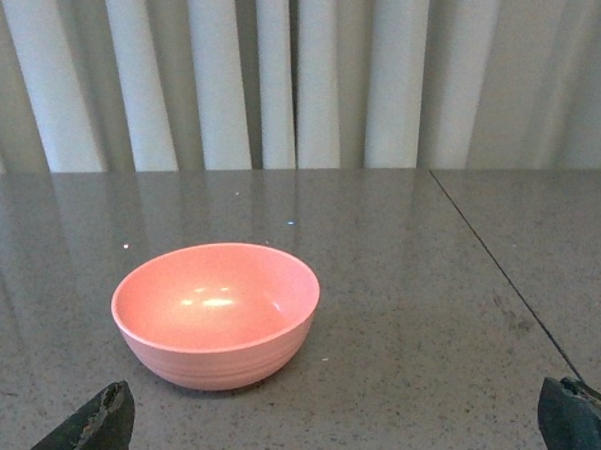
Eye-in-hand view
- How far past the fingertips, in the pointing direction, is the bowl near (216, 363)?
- 14.6 centimetres
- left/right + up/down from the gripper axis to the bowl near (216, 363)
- 4.4 centimetres to the left; 11.3 centimetres down
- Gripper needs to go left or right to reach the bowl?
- left
